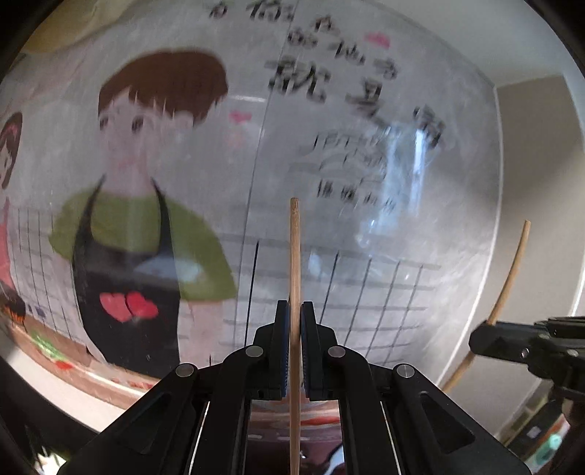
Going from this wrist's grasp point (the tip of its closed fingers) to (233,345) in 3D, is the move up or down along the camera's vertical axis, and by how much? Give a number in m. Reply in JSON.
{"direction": "down", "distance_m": 0.077}

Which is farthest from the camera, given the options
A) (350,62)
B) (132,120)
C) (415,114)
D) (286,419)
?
(286,419)

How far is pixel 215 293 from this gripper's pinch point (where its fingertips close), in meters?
0.12

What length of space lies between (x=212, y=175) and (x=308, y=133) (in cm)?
9.9

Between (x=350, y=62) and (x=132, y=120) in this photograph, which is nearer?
(x=132, y=120)

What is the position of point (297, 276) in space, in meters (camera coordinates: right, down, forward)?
(0.002, 0.017, 0.128)

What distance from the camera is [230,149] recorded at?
18.9 centimetres

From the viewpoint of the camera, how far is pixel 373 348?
0.882 ft

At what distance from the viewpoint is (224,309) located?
221 mm

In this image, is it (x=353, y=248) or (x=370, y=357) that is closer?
(x=353, y=248)

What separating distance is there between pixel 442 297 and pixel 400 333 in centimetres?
8.5

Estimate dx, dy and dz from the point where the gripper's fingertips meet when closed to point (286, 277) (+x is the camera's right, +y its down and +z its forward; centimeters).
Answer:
(-0.6, -0.4, 9.4)

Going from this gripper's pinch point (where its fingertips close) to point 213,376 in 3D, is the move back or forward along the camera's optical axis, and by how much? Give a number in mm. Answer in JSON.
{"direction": "back", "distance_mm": 61}

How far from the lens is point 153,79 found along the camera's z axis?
15.3 cm

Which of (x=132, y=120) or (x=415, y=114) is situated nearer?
(x=132, y=120)

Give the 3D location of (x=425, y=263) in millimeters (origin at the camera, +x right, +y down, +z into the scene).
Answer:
(170, 21, 254)

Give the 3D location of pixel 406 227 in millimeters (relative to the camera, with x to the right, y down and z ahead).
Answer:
(130, -22, 237)

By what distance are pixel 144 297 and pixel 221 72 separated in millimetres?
251

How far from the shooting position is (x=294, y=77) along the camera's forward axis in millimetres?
181

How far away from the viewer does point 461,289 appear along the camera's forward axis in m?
0.28

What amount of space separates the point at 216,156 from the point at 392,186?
0.18 m

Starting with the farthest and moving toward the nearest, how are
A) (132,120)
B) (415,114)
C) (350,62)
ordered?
1. (415,114)
2. (350,62)
3. (132,120)

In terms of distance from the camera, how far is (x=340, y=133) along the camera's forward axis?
20.2 cm

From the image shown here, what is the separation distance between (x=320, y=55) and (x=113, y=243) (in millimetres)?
301

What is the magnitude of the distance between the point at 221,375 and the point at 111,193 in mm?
221

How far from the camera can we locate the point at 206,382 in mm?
67

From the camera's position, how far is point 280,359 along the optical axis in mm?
76
